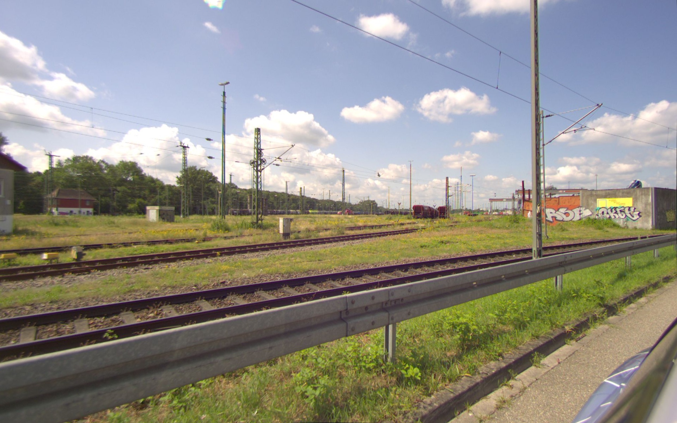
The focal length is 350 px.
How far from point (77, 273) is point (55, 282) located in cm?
116

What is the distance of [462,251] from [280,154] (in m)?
19.6

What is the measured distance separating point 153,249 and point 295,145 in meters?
16.5

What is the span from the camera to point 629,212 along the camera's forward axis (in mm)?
34810

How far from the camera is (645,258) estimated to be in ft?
30.8

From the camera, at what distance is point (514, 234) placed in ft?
75.7

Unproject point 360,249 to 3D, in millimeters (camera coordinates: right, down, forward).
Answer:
(1103, 1682, 14598)

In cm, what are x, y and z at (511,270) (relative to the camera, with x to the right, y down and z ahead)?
(507, 174, 999)

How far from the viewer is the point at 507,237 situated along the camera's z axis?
812 inches

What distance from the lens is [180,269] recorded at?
1003cm

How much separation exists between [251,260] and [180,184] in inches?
2036

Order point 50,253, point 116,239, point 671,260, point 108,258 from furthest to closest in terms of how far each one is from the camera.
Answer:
1. point 116,239
2. point 50,253
3. point 108,258
4. point 671,260

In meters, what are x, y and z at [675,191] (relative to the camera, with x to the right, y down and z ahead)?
(34.35, -1.52, 35.20)

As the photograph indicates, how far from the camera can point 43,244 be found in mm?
17310

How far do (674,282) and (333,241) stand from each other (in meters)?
15.0

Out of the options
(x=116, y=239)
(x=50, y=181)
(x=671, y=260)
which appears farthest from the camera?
(x=50, y=181)

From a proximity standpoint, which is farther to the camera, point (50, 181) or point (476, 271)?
point (50, 181)

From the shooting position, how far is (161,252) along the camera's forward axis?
15427 mm

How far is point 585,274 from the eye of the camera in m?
7.03

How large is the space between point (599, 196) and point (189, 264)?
4161 centimetres

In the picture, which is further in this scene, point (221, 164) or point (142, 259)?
point (221, 164)

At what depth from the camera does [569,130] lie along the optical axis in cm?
1988

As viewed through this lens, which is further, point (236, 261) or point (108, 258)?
point (108, 258)
